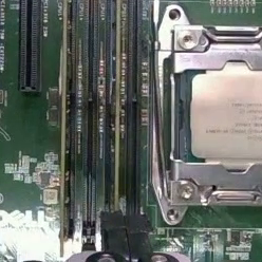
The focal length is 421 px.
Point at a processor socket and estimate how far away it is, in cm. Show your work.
Location: (233, 113)
Edge pixels: (237, 63), (237, 162)
Size in pixels = 162 - 63 = 99 px
Actual size ≈ 4.5 cm
Depth = focal length × actual size / size in pixels = 421 × 4.5 / 99 = 19.1 cm
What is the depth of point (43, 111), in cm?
19.8
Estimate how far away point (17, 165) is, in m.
0.20
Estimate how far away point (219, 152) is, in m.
0.19
